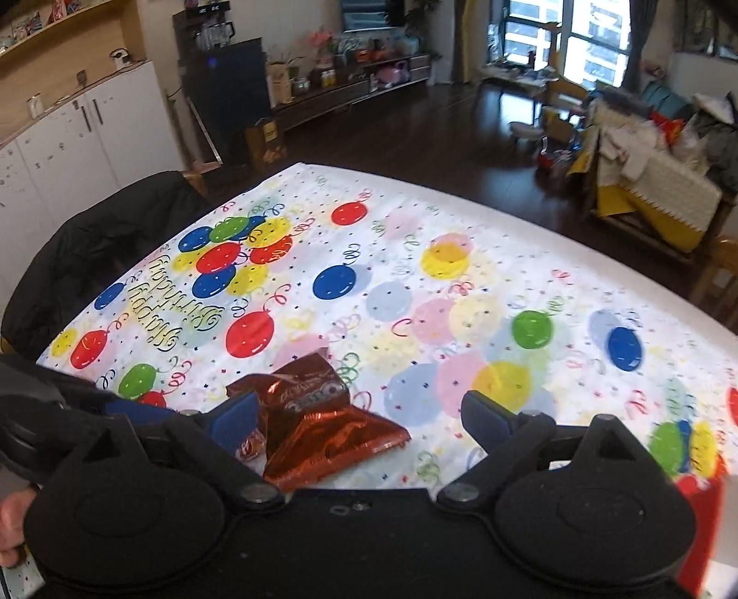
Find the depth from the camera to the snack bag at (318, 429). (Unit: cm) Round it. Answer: 18 centimeters
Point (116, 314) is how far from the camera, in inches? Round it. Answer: 12 inches
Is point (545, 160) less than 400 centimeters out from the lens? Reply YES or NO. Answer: YES
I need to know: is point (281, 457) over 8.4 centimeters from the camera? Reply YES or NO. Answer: YES
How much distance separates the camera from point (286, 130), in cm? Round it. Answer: 216 centimeters
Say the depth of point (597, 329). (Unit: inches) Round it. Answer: 10 inches
